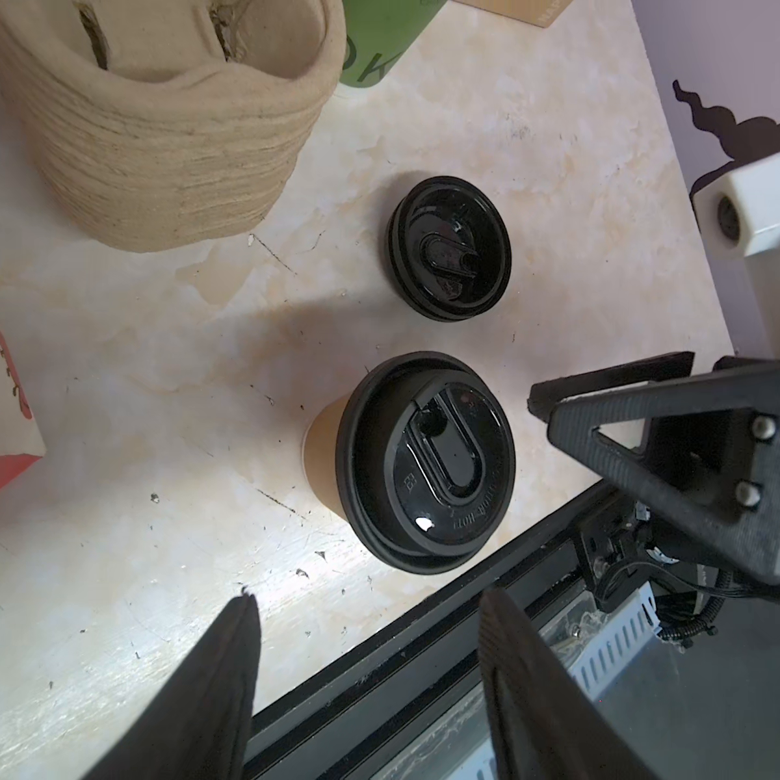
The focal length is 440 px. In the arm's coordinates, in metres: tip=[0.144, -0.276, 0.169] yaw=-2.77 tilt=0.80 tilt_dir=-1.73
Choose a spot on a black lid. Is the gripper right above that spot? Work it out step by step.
Black lid: at (447, 239)
Where the gripper would land: (227, 530)
Offset right in the picture: about 0.137 m
Offset up in the picture: about 0.177 m
Picture right, in the arm's axes = (cos(yaw), sin(yaw)) = (cos(-2.77), sin(-2.77)) = (-0.932, -0.363)
Picture up, in the arm's axes = (-sin(yaw), cos(yaw)) = (0.363, -0.932)
Move = offset right * picture right + offset up * picture up = 0.137 * (-0.932, -0.363) + 0.177 * (0.363, -0.932) = (-0.063, -0.215) m
New position = tip + move = (0.144, -0.276) + (-0.063, -0.215) = (0.081, -0.491) m
Distance to move = sqrt((-0.063)^2 + (-0.215)^2) = 0.224 m
Lined up (within 0.02 m)? 0.224 >= 0.02, so no
